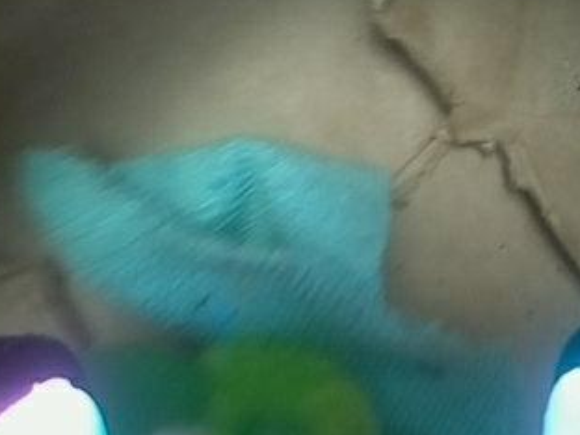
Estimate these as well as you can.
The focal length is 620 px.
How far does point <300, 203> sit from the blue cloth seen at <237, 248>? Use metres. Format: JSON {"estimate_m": 0.015}
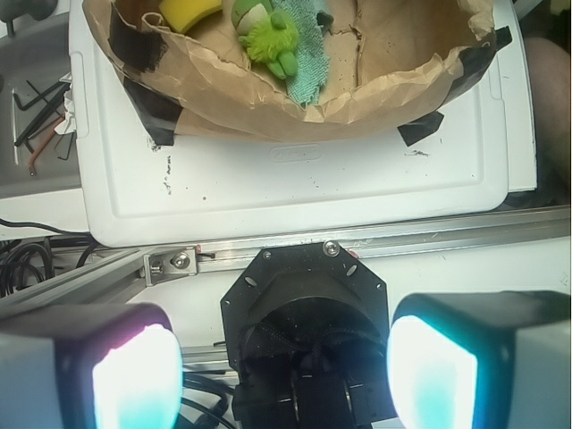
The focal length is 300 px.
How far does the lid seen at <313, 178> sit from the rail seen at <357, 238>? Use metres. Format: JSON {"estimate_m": 0.070}
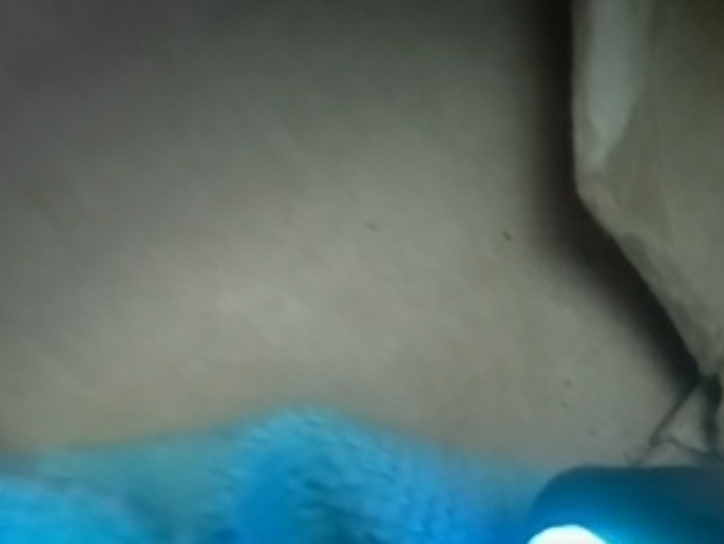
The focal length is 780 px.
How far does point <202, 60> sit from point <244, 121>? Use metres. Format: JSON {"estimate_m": 0.008}
